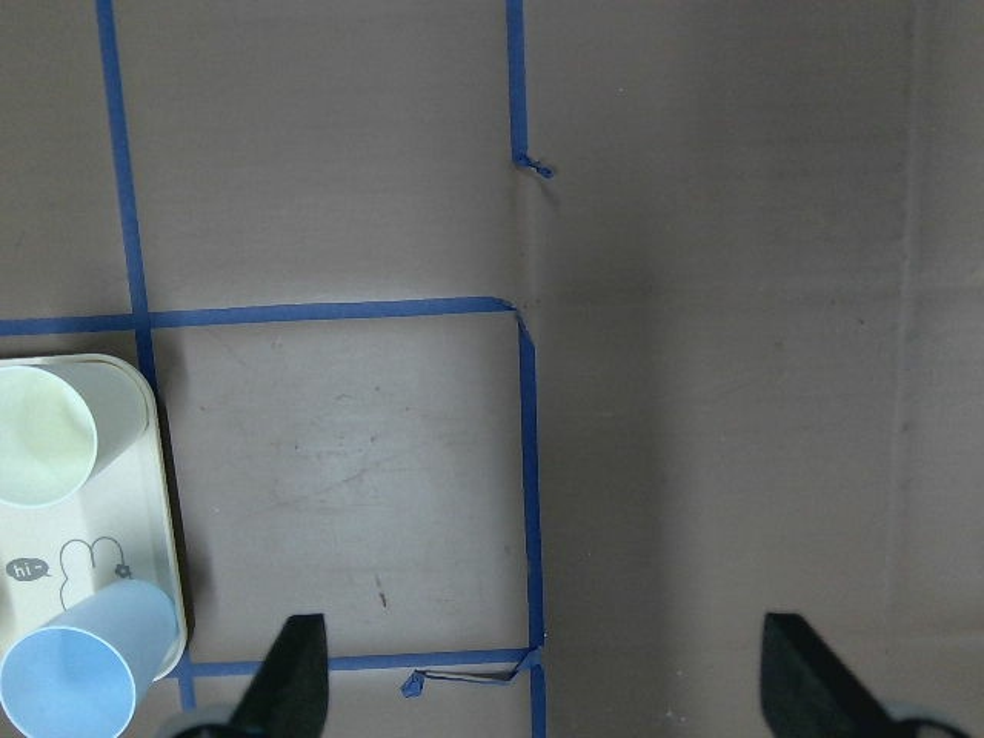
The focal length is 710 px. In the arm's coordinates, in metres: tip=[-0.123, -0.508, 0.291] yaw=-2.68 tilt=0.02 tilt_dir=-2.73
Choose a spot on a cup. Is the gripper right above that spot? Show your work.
Cup: at (77, 677)
Spot straight below the gripper: (510, 409)
Gap right in the image ≈ -0.274 m
Gap up in the image ≈ -0.158 m
Image right, in the arm's axes = (cos(yaw), sin(yaw)) = (cos(-2.68), sin(-2.68)) = (-0.895, -0.445)
Image up, in the arm's axes = (-sin(yaw), cos(yaw)) = (0.445, -0.895)
Move = gap right × image right + gap up × image up = -0.274 × (-0.895, -0.445) + (-0.158) × (0.445, -0.895) = (0.175, 0.263) m
Target = tip + move = (-0.123, -0.508) + (0.175, 0.263) = (0.052, -0.245) m
Distance to move = √(0.175² + 0.263²) = 0.316 m
Lined up (within 0.02 m)? 0.316 ≥ 0.02, so no
